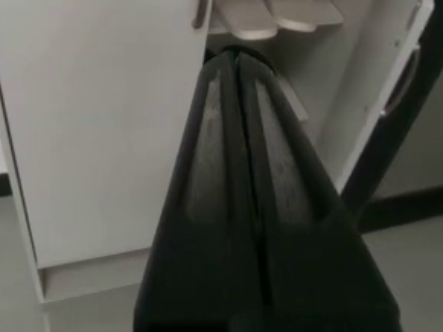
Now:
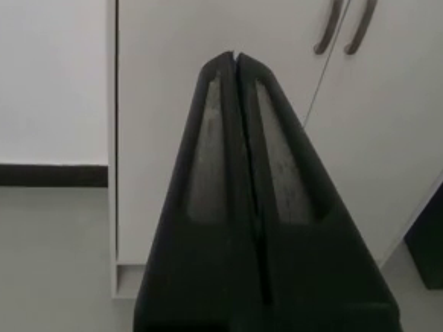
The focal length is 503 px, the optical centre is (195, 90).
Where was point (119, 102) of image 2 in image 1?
[4, 102]
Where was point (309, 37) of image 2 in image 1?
[186, 13]
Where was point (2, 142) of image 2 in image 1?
out of view
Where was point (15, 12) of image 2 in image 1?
out of view
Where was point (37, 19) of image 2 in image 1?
out of view
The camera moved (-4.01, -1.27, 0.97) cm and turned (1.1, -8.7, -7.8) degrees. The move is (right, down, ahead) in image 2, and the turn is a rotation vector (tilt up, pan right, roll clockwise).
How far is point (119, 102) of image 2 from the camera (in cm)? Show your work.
Match in image 1: (4, 102)
Lens distortion: small
Without the rotation = (4, 102) rotated by (-1.1, 8.7, 7.8) degrees = (86, 91)
Shift in x = 86 - 119 = -33 px
Pixels from centre = 86 - 195 = -109 px
Depth = (focal length * move right - pixels from centre * move ahead) / shift = (503 * (-4.01) - (-109) * 0.97) / (-33) = (-2017.03 - (-105.73)) / (-33) = -1911.3 / (-33) = 57.9 cm
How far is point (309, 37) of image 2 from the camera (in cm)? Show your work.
Match in image 1: (186, 13)
Lens distortion: small
Without the rotation = (186, 13) rotated by (-1.1, 8.7, 7.8) degrees = (272, 27)
Shift in x = 272 - 309 = -37 px
Pixels from centre = 272 - 195 = 77 px
Depth = (focal length * move right - pixels from centre * move ahead) / shift = (503 * (-4.01) - 77 * 0.97) / (-37) = (-2017.03 - 74.69) / (-37) = -2091.72 / (-37) = 56.5 cm
